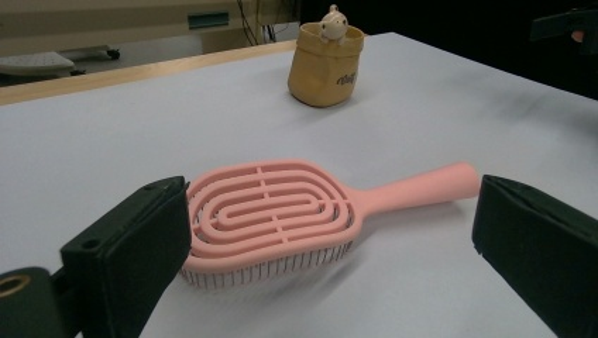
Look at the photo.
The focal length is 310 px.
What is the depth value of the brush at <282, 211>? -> Looks like 0.181 meters.
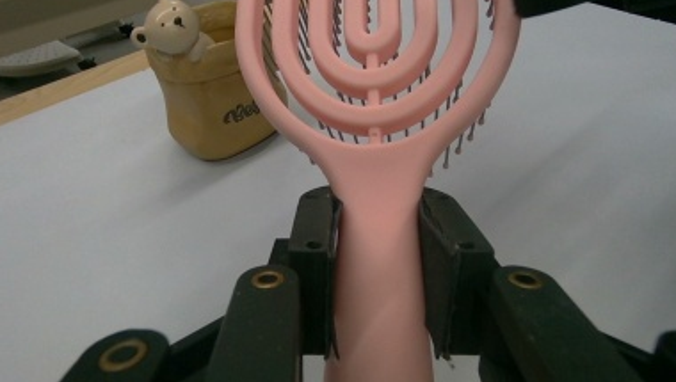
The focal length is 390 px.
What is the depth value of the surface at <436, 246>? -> Looks like 0.074 meters.
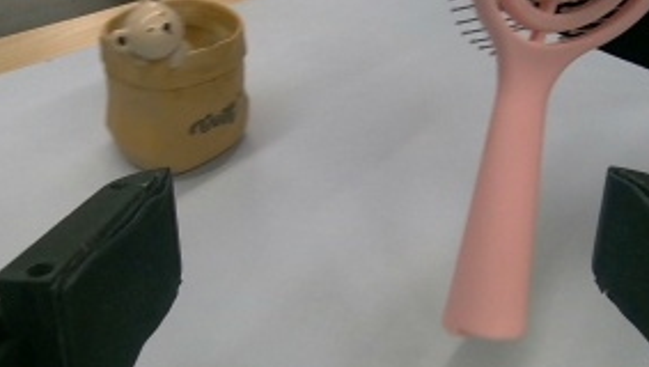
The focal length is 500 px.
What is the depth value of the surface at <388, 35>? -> Looks like 0.458 meters.
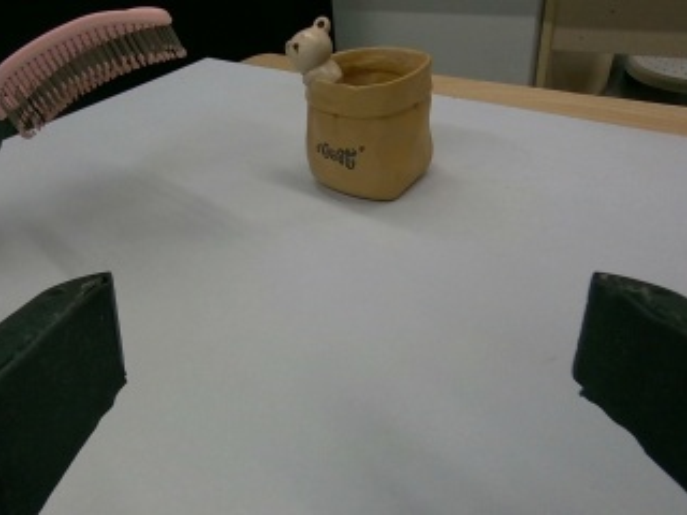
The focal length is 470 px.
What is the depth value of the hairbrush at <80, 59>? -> Looks like 0.257 meters.
